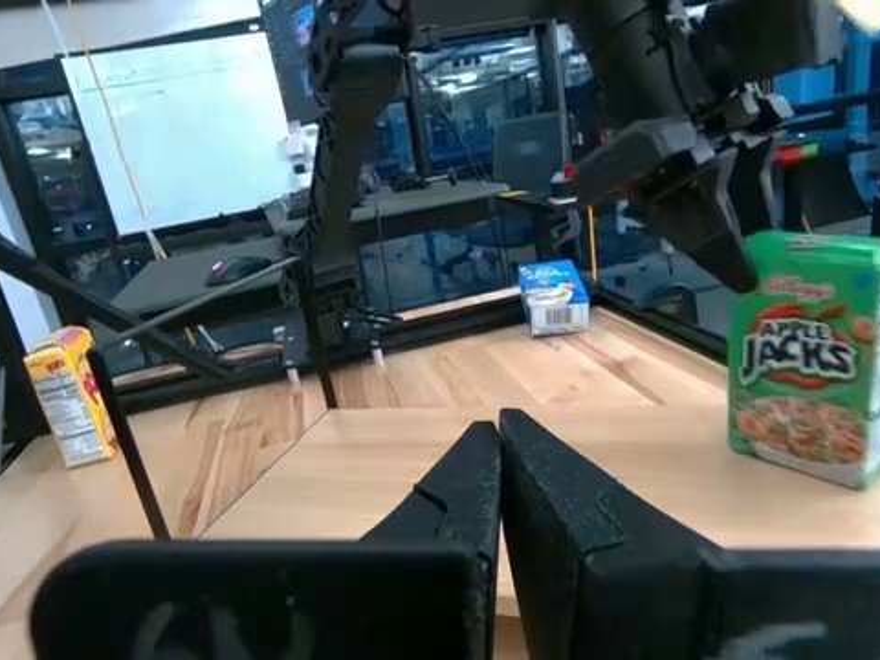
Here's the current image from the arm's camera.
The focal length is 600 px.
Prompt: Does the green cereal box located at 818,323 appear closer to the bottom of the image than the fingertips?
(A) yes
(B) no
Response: B

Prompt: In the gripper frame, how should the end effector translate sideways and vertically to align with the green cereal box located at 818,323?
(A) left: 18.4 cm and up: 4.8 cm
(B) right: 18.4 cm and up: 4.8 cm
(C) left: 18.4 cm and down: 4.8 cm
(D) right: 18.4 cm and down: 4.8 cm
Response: D

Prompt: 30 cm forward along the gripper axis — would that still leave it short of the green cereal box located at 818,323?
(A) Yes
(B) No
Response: B

